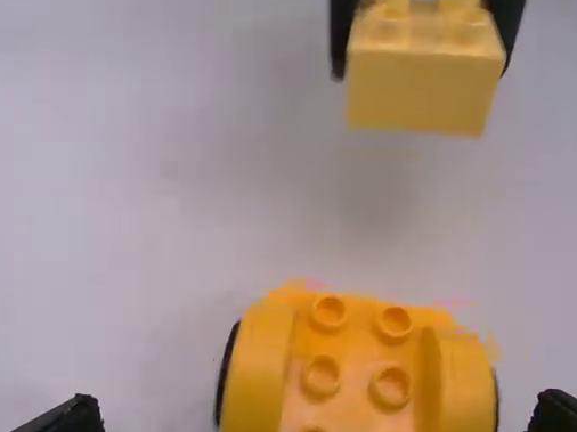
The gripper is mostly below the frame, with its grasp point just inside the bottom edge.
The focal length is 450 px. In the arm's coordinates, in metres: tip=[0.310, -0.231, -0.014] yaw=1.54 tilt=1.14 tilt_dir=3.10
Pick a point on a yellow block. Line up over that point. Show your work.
Yellow block: at (425, 63)
Spot straight below the gripper: (317, 420)
Error right in the image ~ 0.021 m
Error up in the image ~ 0.056 m
Image right, in the arm's axes = (cos(yaw), sin(yaw)) = (cos(1.54), sin(1.54)) = (0.031, 1.000)
Image up, in the arm's axes = (-sin(yaw), cos(yaw)) = (-1.000, 0.031)
Move = error right * image right + error up * image up = 0.021 * (0.031, 1.000) + 0.056 * (-1.000, 0.031) = (-0.055, 0.023) m
Goal = tip + move = (0.310, -0.231) + (-0.055, 0.023) = (0.255, -0.208) m
Length of the move = sqrt((-0.055)**2 + 0.023**2) = 0.060 m
Lined up to begin with (within 0.02 m)? 0.060 >= 0.02, so no
